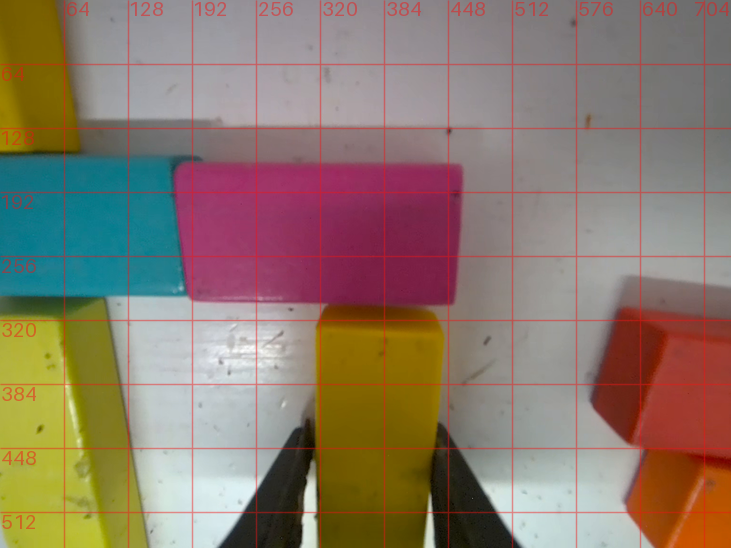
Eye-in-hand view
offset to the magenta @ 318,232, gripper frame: 1.0 cm left; 6.2 cm up; 0.1 cm forward
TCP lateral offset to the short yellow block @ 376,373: 0.3 cm right
